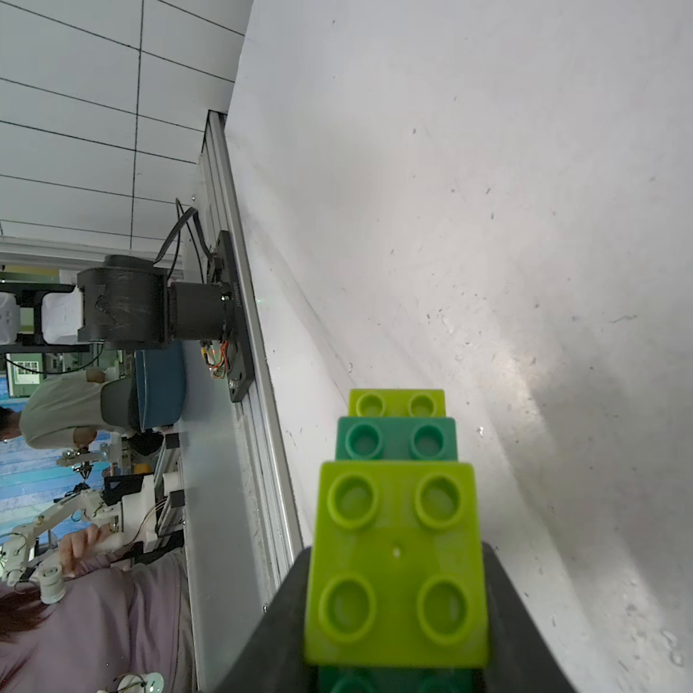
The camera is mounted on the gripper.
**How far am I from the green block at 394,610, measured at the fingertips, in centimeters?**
2.4cm.

